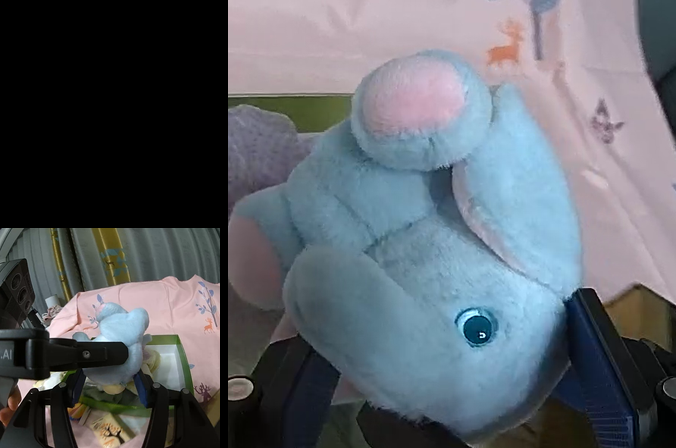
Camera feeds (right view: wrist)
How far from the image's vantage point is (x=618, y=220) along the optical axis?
48.2 centimetres

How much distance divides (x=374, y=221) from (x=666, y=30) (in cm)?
89.8

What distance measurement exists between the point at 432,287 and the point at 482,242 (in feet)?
0.05

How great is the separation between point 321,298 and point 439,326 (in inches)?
1.02

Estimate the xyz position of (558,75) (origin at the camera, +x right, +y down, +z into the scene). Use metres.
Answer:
(0.128, -0.176, 0.526)

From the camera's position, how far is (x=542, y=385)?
11.2 centimetres

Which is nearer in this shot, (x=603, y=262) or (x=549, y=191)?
(x=549, y=191)

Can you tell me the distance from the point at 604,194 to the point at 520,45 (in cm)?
19.9

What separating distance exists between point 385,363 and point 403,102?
0.06 meters

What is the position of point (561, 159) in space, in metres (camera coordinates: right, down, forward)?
(0.117, -0.067, 0.485)

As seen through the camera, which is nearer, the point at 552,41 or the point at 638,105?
the point at 552,41

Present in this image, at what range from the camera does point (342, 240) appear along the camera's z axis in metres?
0.11

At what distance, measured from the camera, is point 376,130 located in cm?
9.8

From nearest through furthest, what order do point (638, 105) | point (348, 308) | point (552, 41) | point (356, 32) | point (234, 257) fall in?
1. point (348, 308)
2. point (234, 257)
3. point (356, 32)
4. point (552, 41)
5. point (638, 105)

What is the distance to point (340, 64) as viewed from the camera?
394 millimetres

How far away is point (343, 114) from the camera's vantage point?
0.915 ft

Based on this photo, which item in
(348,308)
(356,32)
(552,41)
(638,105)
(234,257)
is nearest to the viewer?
(348,308)

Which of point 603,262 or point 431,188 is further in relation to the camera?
point 603,262

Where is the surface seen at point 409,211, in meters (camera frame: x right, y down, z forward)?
(-0.010, -0.003, 0.108)

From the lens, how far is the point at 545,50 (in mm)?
521

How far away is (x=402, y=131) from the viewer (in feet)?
0.32

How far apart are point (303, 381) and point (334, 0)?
1.365ft

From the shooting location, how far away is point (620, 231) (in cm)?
47.5
